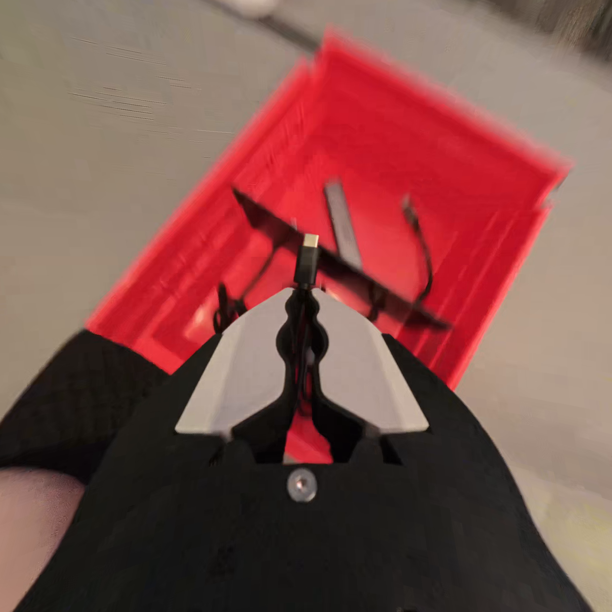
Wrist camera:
How far into the scene is point (537,156), counting from the camera, in cm? Answer in a sentence. The estimated depth of point (537,156) from the camera is 19.0 centimeters.
What's the depth of the black divider at (361,277) in this frame, in cm? Tell me briefly. The depth at the black divider at (361,277) is 20.6 centimeters.
hey which is further back, the red tray at (381,109) or point (515,336)
Answer in a sentence. Looking at the red tray at (381,109) and point (515,336), the one further back is point (515,336).
What is the depth value of point (424,193), in cm? Answer in a sentence. Seen from the camera, point (424,193) lies at a depth of 26.9 centimeters.
Estimate the camera's range to point (433,597). Use cm. Tell me briefly. The distance from the camera to point (433,597) is 3.8 centimeters.
Point (593,321) closer than point (328,449)? (yes/no) no
Guess how far point (556,554) is from the lens. Use cm. Answer in a sentence. The distance between the camera and point (556,554) comes out to 24.6 centimeters.
